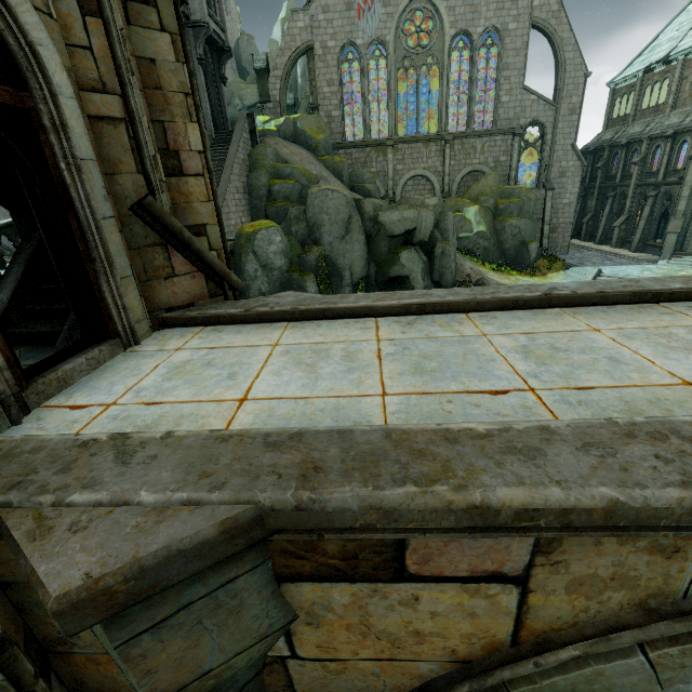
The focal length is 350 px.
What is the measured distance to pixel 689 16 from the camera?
28.4m

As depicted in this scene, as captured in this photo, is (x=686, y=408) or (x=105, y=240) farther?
(x=105, y=240)

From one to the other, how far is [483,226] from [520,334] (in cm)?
2676

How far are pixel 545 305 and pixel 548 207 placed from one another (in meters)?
32.1

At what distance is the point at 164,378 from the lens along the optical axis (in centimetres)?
375

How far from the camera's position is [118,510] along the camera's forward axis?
185 centimetres

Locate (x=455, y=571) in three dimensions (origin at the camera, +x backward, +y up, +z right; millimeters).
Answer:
(-2139, -1393, 678)

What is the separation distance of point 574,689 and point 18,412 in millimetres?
4888

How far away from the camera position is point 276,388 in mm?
3379

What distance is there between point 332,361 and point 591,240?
4314cm

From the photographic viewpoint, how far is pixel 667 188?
2709cm

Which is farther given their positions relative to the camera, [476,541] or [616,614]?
[616,614]

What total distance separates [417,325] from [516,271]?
90.1 feet

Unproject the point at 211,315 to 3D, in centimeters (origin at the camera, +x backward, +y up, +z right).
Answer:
(-515, 46, -200)

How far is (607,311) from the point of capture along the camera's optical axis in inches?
184

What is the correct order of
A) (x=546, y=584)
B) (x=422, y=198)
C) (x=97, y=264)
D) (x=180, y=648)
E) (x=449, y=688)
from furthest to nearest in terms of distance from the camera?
(x=422, y=198) > (x=97, y=264) > (x=449, y=688) > (x=546, y=584) > (x=180, y=648)

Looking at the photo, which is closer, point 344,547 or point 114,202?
point 344,547

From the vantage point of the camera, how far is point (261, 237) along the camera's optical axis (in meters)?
16.4

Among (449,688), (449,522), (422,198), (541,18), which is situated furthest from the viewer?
(541,18)

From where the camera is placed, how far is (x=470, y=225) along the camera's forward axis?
27812 millimetres

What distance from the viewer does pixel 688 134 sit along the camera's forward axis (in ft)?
83.4

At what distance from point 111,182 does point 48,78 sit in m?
1.12

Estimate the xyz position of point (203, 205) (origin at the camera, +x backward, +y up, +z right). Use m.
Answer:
(-7.04, 2.85, -2.89)
